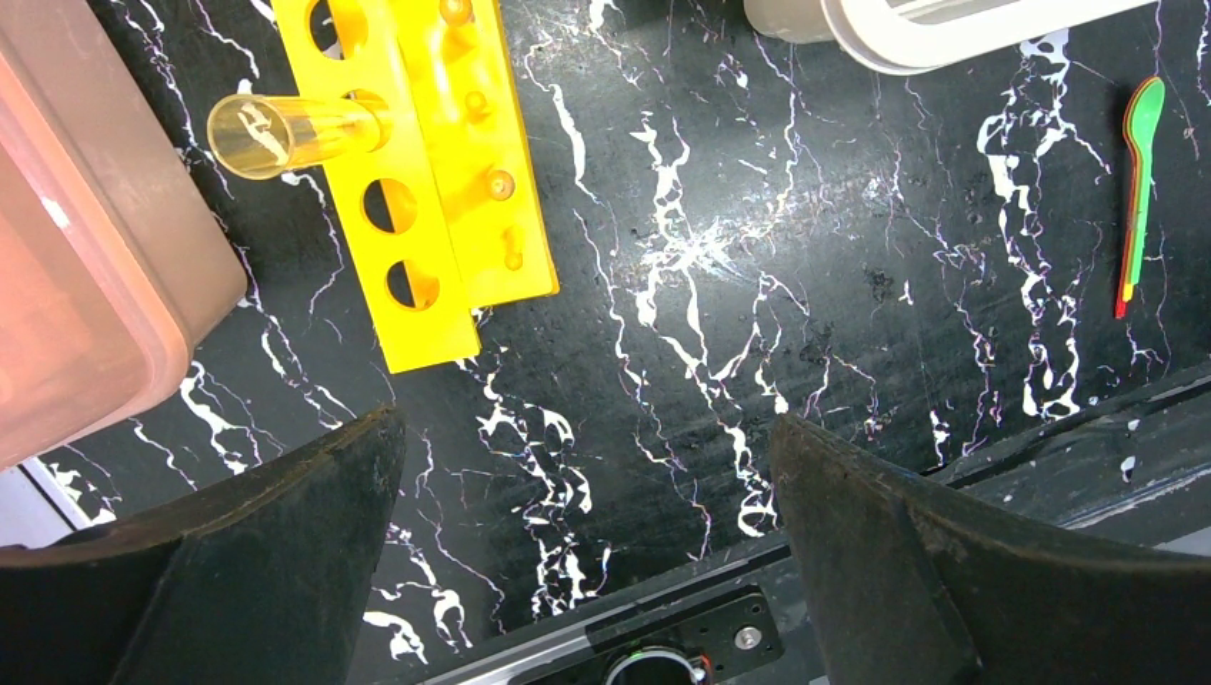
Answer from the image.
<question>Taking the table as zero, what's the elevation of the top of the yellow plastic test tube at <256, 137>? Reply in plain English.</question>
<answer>The top of the yellow plastic test tube at <256, 137> is 18.7 cm above the table.</answer>
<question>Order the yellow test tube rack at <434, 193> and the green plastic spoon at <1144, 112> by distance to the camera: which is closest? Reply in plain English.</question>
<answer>Between the yellow test tube rack at <434, 193> and the green plastic spoon at <1144, 112>, the one closer to the camera is the yellow test tube rack.</answer>
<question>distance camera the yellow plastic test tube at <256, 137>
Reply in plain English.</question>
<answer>The camera sees the yellow plastic test tube at <256, 137> at a depth of 13.7 cm.</answer>
